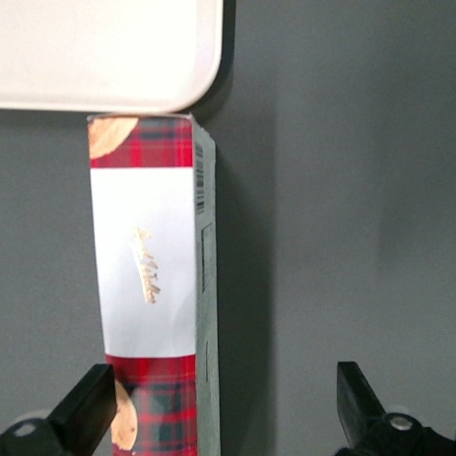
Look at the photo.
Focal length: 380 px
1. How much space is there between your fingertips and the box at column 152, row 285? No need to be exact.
That's about 2in.
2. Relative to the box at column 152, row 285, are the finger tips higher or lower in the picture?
The finger tips are lower in the picture.
